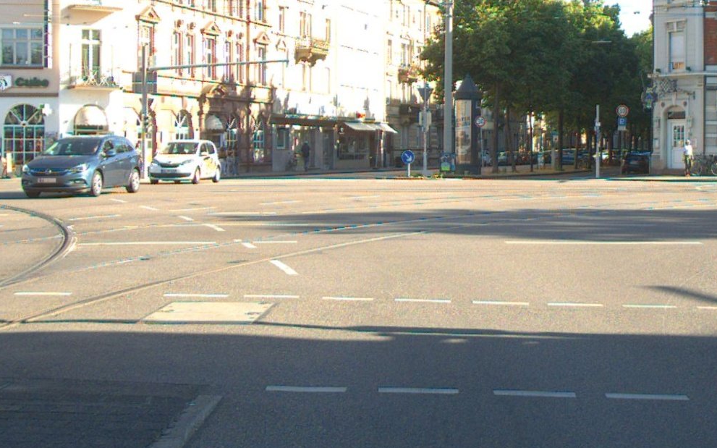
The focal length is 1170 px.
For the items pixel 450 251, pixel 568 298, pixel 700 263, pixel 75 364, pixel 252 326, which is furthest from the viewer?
pixel 450 251

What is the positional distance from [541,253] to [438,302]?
15.7 ft

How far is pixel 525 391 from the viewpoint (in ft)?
23.3

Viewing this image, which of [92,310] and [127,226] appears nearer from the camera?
[92,310]

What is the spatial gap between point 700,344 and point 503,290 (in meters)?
3.05

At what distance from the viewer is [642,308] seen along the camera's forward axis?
1051cm

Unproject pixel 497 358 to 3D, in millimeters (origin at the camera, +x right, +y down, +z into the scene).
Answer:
(963, 884, 8094)

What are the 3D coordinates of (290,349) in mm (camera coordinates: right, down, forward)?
(-473, 837, 8354)

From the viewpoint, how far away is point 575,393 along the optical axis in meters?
7.07

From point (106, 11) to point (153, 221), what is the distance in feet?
131

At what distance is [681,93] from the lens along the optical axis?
5705 centimetres

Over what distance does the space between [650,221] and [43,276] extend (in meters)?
11.5

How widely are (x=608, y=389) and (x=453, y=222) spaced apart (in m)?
13.0

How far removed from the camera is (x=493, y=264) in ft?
45.3

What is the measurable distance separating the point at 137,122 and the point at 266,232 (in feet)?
147

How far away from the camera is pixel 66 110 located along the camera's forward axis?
191 ft

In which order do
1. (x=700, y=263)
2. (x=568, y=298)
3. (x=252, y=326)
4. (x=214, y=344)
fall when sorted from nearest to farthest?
1. (x=214, y=344)
2. (x=252, y=326)
3. (x=568, y=298)
4. (x=700, y=263)

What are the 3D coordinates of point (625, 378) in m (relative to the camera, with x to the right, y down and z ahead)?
(1.71, 0.95, 7.47)

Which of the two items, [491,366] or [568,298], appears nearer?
[491,366]

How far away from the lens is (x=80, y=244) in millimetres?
16619

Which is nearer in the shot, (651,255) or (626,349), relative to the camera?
(626,349)

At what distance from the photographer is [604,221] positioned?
808 inches

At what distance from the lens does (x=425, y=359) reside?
8.05 metres
